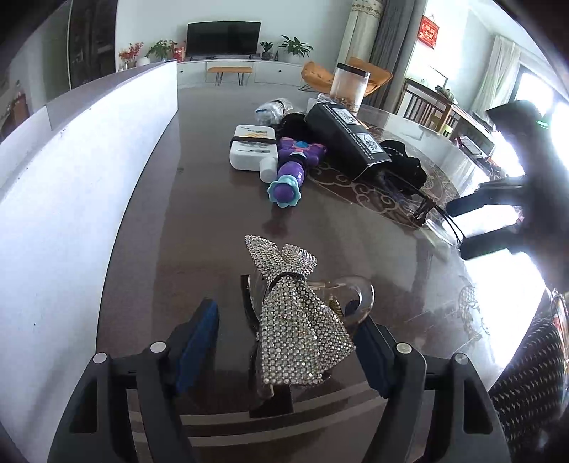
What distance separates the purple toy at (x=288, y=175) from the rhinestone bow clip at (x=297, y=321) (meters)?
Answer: Approximately 0.124 metres.
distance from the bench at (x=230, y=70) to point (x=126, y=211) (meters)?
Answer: Approximately 2.536 metres.
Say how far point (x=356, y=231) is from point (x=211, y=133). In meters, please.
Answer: Approximately 0.223 metres.
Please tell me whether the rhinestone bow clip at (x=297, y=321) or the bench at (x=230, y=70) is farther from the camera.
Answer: The bench.
